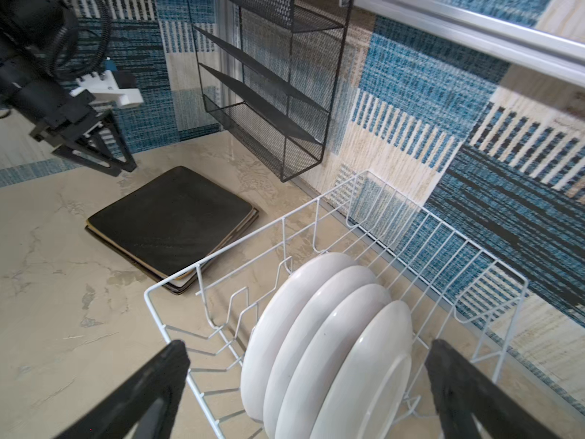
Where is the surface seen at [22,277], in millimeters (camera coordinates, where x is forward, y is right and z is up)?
(400, -405, -81)

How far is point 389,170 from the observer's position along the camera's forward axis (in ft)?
1.594

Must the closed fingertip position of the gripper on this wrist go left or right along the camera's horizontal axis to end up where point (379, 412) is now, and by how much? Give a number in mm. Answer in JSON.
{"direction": "right", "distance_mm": 78}

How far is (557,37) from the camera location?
230 mm

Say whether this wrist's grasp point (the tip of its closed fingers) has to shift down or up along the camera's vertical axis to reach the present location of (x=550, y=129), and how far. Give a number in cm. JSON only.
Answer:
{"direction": "up", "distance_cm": 15.8}

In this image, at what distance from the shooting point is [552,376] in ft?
1.287

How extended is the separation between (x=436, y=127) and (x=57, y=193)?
72.0 centimetres

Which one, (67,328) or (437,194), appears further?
(437,194)

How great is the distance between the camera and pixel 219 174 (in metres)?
0.628

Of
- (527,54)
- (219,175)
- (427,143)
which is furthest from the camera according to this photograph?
(219,175)

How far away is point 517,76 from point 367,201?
310 millimetres

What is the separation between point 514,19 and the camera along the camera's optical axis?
0.912ft

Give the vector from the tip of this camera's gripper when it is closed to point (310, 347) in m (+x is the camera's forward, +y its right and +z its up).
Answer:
(0.117, 0.011, -0.053)

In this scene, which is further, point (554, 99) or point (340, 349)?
point (554, 99)

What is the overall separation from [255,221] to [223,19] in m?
0.512

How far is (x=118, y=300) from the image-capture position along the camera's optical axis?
39.3cm

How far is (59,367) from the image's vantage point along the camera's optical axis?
0.325 meters

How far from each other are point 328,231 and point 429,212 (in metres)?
0.205

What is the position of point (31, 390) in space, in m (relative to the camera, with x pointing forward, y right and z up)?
(0.307, -0.300, -0.184)

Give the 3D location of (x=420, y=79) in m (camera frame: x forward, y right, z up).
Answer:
(0.383, 0.208, 0.212)

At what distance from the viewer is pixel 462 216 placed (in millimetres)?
413

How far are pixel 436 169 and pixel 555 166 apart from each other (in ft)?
0.491

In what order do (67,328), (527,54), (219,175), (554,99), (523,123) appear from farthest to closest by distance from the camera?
(219,175) → (67,328) → (523,123) → (554,99) → (527,54)

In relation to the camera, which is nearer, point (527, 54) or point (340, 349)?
point (340, 349)

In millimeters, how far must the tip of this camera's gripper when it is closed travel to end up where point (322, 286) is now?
149

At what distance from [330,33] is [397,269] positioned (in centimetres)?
45.8

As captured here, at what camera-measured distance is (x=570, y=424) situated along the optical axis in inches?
13.68
